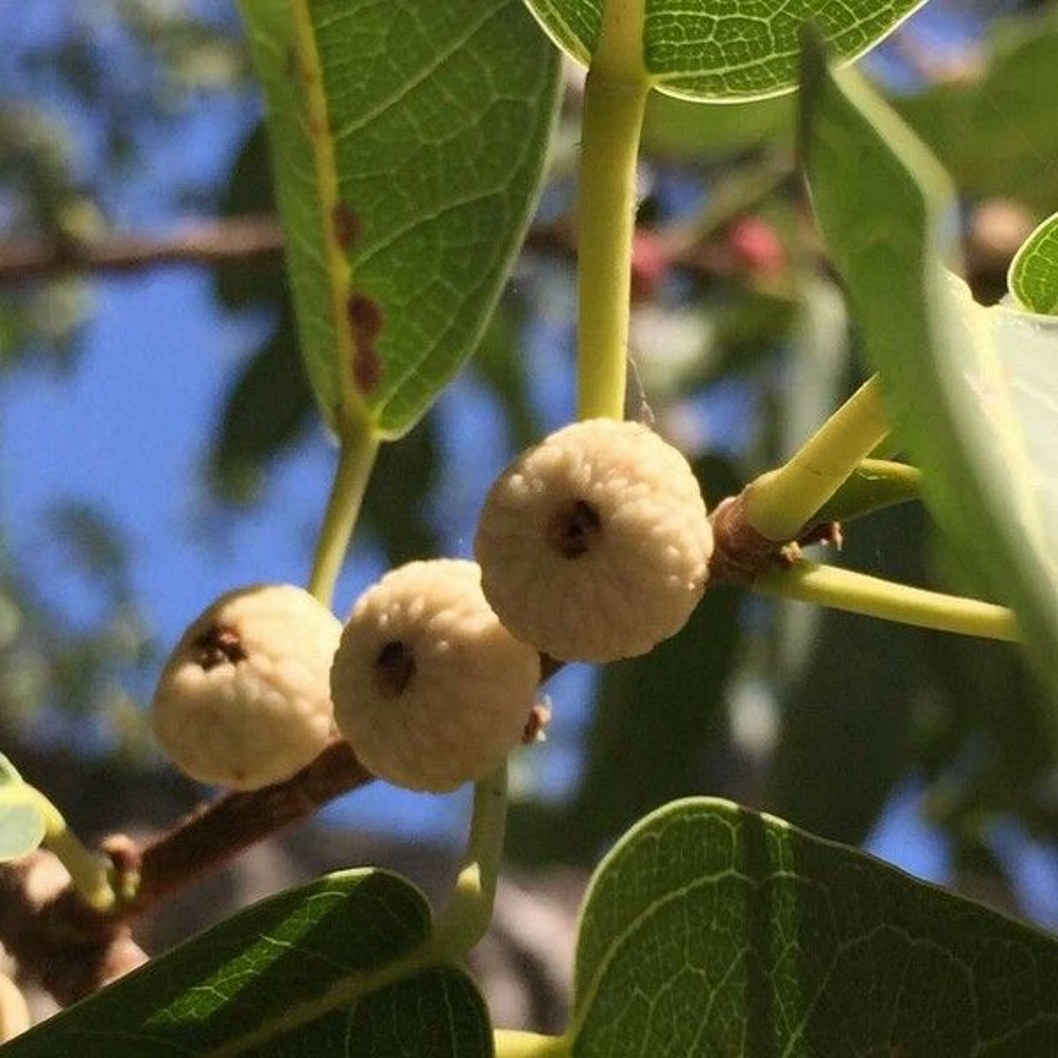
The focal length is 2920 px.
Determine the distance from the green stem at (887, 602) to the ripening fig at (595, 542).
1.6 cm
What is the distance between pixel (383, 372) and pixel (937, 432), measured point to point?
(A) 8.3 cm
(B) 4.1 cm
(A)
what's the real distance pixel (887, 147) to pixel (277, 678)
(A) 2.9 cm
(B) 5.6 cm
(B)
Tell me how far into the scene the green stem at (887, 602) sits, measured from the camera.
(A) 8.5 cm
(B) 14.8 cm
(B)
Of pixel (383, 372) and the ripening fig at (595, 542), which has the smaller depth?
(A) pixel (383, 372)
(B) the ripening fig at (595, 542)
(B)
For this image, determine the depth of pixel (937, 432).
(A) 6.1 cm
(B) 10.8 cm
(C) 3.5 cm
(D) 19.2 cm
(B)
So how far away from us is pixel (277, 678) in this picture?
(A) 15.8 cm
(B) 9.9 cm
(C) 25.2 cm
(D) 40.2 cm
(A)
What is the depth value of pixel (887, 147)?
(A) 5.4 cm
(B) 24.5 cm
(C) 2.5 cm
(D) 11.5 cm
(D)
